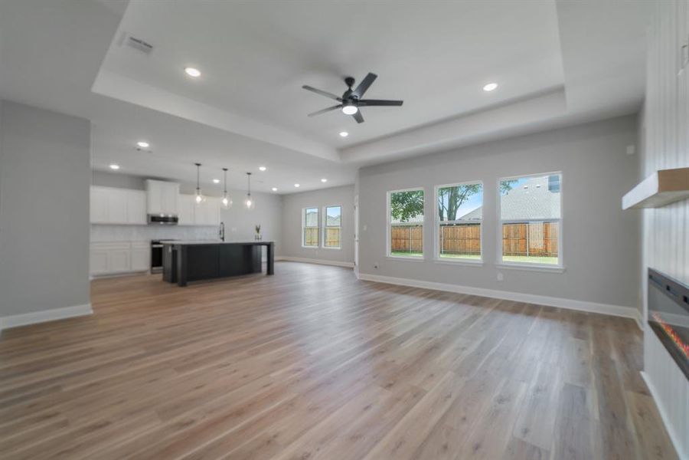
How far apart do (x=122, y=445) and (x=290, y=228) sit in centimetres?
989

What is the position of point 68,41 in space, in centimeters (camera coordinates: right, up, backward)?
(-233, 159, -234)

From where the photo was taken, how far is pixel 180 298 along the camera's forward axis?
473 centimetres

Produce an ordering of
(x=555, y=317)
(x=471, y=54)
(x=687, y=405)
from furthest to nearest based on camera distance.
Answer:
1. (x=555, y=317)
2. (x=471, y=54)
3. (x=687, y=405)

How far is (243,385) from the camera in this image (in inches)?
81.8

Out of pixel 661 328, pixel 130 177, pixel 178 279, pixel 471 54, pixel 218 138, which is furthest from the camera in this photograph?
pixel 130 177

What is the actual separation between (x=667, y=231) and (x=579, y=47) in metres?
1.78

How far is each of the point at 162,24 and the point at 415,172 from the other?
4.71 metres

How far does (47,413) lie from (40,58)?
2.99 meters

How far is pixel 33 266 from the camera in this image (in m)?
3.46

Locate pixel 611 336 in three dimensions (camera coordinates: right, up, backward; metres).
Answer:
(2.97, -1.18, -3.08)

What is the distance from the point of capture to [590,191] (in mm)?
4047

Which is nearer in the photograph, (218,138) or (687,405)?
(687,405)

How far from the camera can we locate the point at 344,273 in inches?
307

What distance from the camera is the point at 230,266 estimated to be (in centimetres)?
688

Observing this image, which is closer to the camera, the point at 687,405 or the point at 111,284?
the point at 687,405

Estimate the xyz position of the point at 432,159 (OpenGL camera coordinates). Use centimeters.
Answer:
(180, 143, -567)

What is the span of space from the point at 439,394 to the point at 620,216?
3924 millimetres

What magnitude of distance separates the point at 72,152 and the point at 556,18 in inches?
224

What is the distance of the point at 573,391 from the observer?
2.03 meters

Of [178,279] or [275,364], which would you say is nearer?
[275,364]

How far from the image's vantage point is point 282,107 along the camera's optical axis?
13.5 ft

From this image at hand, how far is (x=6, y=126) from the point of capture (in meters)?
3.29
